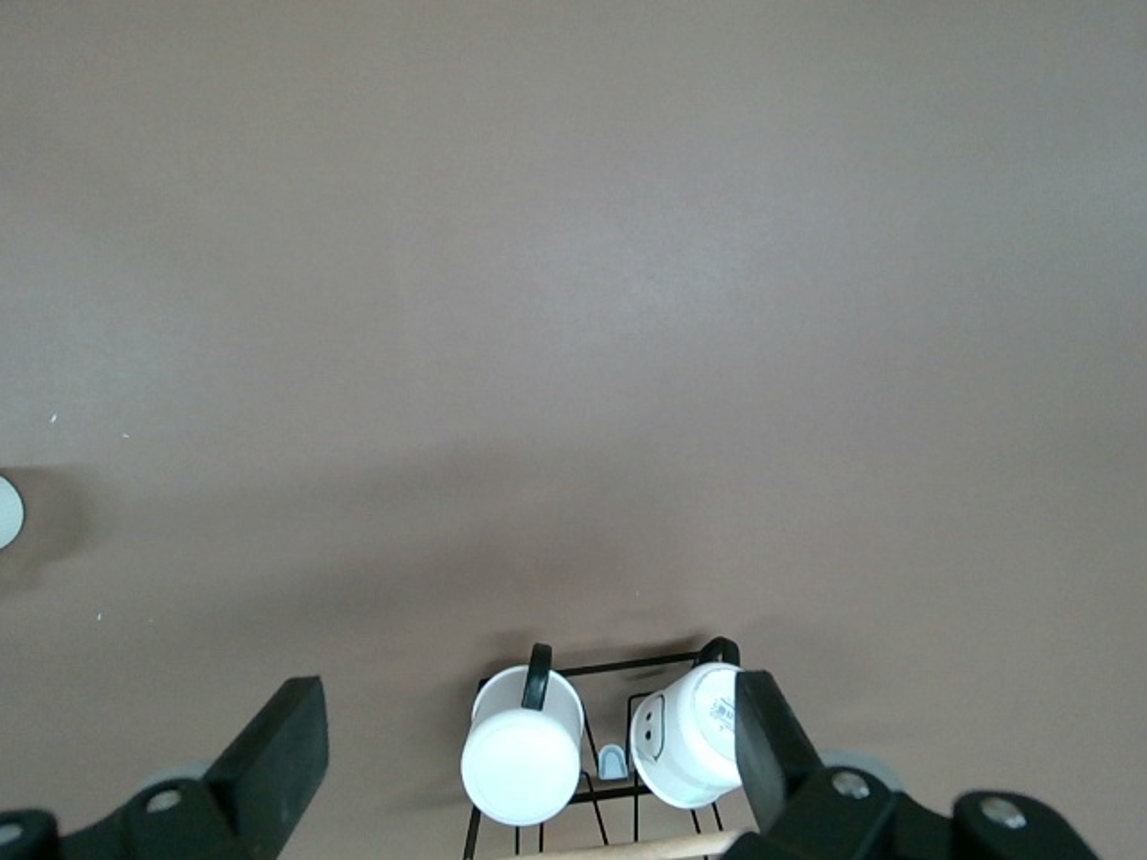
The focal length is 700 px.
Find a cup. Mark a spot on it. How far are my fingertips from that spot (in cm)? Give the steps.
Where the fingertips would meet: at (532, 685), depth ≈ 16.4 cm
Cup: at (527, 717), depth ≈ 50.4 cm
Forward = object depth − fingertip depth = 50.4 − 16.4 = 34.0 cm
Right of the fingertips ≈ -2.6 cm
Down from the fingertips ≈ 14.8 cm
Total distance = √(forward² + right² + down²) = √(34.0² + (-2.6)² + 14.8²) = 37.2 cm
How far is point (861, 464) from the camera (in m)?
0.630
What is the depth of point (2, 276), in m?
0.594
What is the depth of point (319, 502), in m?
0.624
